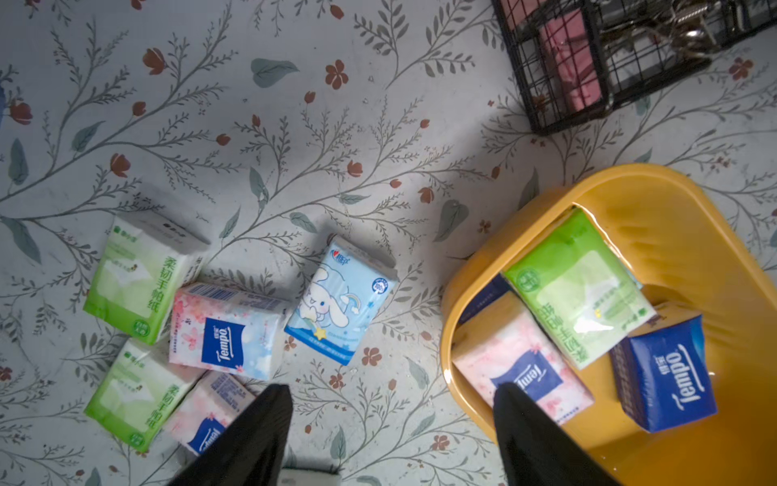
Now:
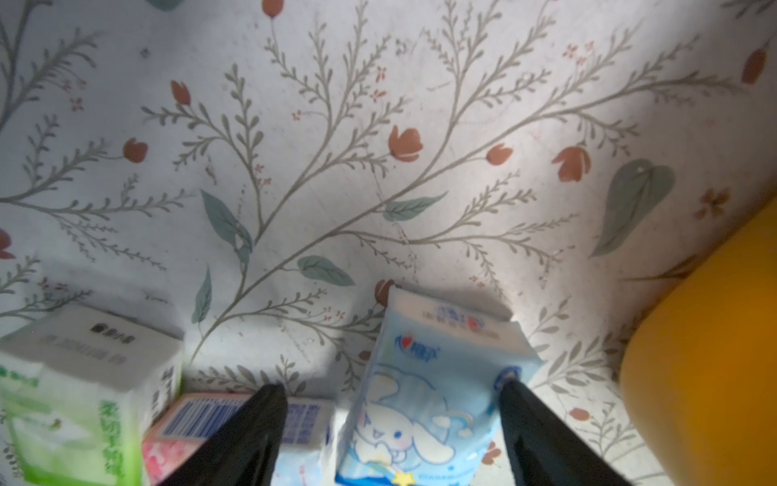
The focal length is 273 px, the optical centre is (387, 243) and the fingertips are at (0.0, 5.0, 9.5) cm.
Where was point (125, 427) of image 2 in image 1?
[173, 277]
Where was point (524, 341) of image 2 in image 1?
[394, 274]
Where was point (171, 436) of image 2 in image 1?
[193, 294]
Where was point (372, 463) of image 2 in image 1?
[306, 319]
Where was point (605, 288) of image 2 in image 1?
[439, 260]
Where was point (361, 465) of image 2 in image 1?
[300, 319]
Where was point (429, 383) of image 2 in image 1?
[342, 276]
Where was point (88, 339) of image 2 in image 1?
[162, 228]
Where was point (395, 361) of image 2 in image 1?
[328, 261]
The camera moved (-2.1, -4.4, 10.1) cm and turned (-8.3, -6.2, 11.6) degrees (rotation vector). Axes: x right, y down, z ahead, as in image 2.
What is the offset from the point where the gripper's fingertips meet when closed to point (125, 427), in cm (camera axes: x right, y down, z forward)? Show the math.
Same point in image 1: (173, 277)
Lens distortion: small
With the camera's turn undone = (173, 277) rotated by (8.3, 6.2, -11.6) degrees = (226, 272)
Parallax in y = 272 − 427 = -155 px
Pixels from centre = 272 − 243 = 29 px
Depth = (focal length × move down − pixels from centre × move ahead) ÷ parallax = (273 × (-4.4) − 29 × 10.1) ÷ (-155) = (-1201.2 − 292.9) ÷ (-155) = -1494.1 ÷ (-155) = 9.6 cm
Right of the camera ≈ -9.3 cm
Down from the camera ≈ 6.1 cm
From the fingertips = (right, down, depth) − fingertips = (-9.3, 6.1, 9.6) − (0.0, 5.0, 9.5) = (-9.3, 1.1, 0.1) cm
Would closing now pinch that exact spot? no
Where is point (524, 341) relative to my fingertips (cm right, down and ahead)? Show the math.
Same point in image 1: (394, 274)
Lens distortion: small
With the camera's turn undone = (394, 274) rotated by (8.3, 6.2, -11.6) degrees = (426, 230)
Parallax in y = 230 − 341 = -111 px
Pixels from centre = 230 − 243 = -13 px
Depth = (focal length × move down − pixels from centre × move ahead) ÷ parallax = (273 × (-4.4) − (-13) × 10.1) ÷ (-111) = (-1201.2 − (-131.3)) ÷ (-111) = -1069.9 ÷ (-111) = 9.6 cm
Right of the camera ≈ 4.8 cm
Down from the camera ≈ 3.3 cm
From the fingertips = (right, down, depth) − fingertips = (4.8, 3.3, 9.6) − (0.0, 5.0, 9.5) = (4.8, -1.7, 0.1) cm
Would closing now pinch that exact spot? maybe
